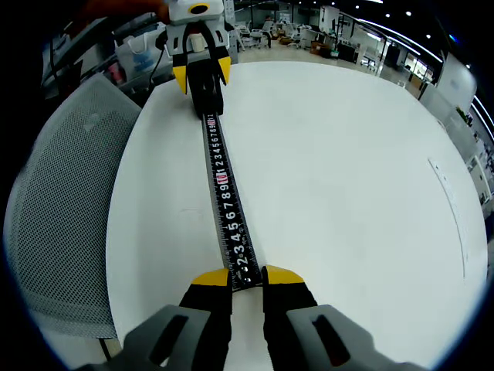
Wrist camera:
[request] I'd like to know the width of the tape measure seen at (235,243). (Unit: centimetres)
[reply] 2.5cm
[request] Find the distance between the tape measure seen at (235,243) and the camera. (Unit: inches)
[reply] 5.0in
